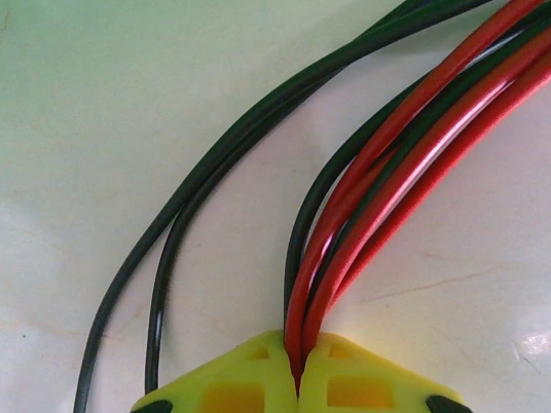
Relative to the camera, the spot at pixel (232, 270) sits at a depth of 0.095 m.
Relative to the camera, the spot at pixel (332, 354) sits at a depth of 0.079 m.
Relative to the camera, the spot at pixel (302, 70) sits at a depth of 0.078 m.
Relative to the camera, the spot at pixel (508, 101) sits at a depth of 0.064 m.
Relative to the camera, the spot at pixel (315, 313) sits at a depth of 0.081 m.
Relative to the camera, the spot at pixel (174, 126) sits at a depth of 0.090 m.
